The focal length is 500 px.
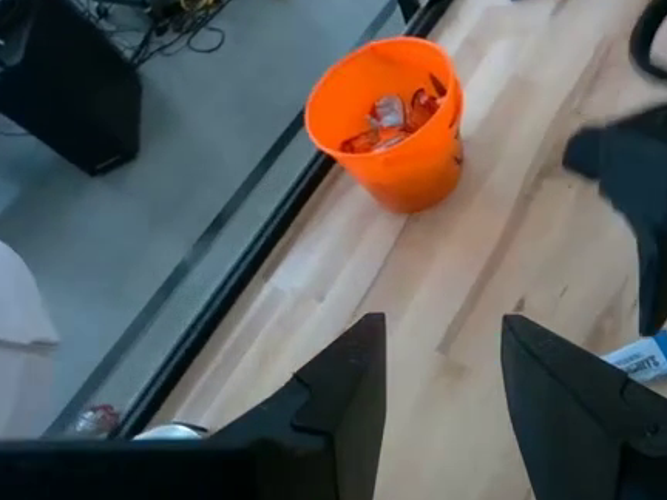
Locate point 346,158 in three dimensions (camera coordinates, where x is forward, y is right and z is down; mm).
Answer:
(443, 13, -81)

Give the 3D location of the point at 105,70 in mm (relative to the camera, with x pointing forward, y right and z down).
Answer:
(2356, -1001, -800)

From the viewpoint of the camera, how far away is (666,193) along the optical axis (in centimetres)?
17.5

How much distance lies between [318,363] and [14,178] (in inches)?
123.01

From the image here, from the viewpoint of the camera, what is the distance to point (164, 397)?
1.773 ft

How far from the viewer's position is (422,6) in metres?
0.665

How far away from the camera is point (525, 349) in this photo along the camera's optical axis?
84 millimetres

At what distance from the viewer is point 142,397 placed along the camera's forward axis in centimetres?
53.5

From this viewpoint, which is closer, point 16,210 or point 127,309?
point 127,309

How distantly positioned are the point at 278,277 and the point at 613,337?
337 millimetres

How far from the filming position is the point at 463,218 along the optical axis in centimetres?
48.7

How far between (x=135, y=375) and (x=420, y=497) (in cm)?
158.0

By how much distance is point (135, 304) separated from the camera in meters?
1.935

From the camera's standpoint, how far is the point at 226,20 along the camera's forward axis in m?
2.654

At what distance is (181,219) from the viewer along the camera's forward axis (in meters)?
2.047

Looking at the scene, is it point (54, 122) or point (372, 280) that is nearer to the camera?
point (372, 280)

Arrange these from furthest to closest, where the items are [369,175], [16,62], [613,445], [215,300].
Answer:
1. [16,62]
2. [215,300]
3. [369,175]
4. [613,445]

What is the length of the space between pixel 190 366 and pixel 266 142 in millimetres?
1612

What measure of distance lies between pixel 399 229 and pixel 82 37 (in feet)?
7.469

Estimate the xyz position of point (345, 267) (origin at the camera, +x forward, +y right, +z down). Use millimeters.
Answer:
(522, 13, 18)

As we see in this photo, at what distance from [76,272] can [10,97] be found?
2.269ft

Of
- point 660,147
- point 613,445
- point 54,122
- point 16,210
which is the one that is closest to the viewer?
point 613,445

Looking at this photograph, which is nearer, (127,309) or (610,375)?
(610,375)
